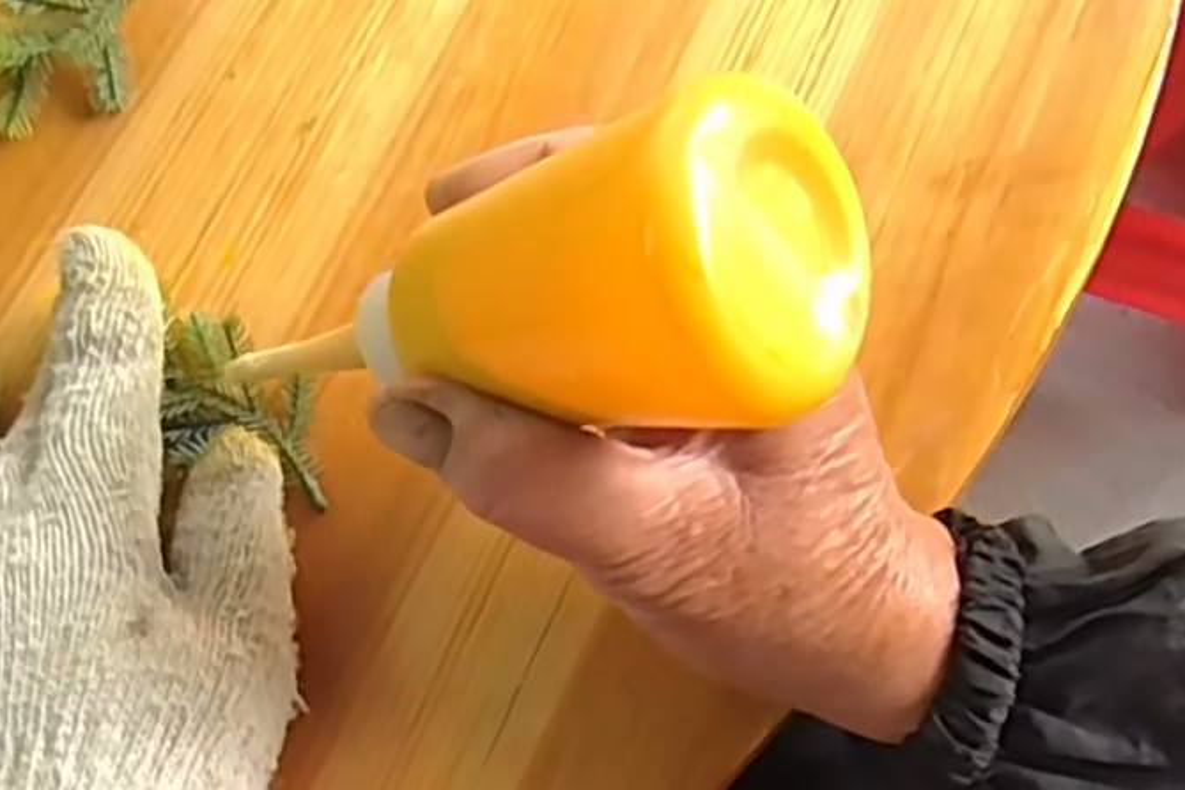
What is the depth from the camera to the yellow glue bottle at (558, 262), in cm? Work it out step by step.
Edge pixels: (247, 382), (796, 96)
Real size across the view ≈ 10.8 cm
Apparent size = √((796 - 247)² + (382 - 96)²) = 619 px
Focal length ≈ 1100 px
Distance from the camera = focal length × real size / apparent size = 1100 × 10.8 / 619 = 19.2 cm
